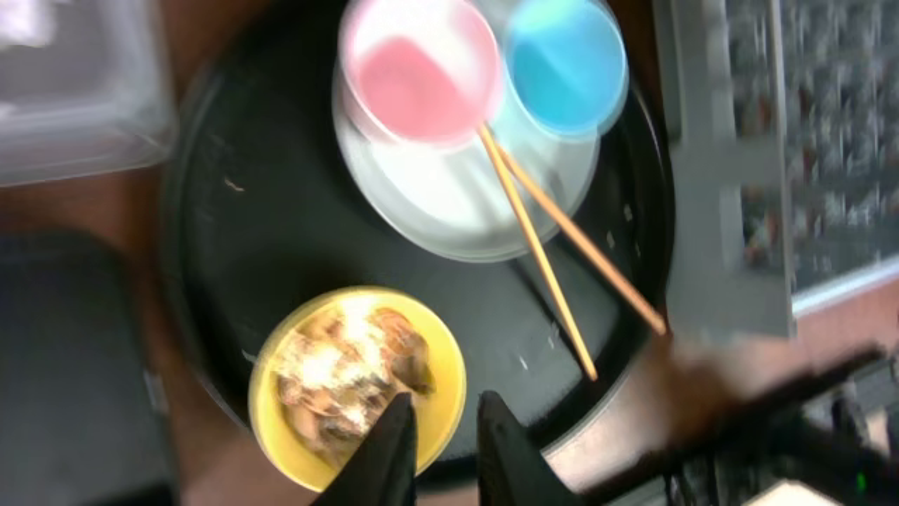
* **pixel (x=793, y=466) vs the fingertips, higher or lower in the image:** Lower.
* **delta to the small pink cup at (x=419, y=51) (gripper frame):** Left: 1.6 cm, up: 6.2 cm and forward: 19.4 cm.
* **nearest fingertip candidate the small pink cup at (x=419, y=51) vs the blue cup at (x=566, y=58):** The small pink cup.
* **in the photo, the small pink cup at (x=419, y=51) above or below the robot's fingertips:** Above.
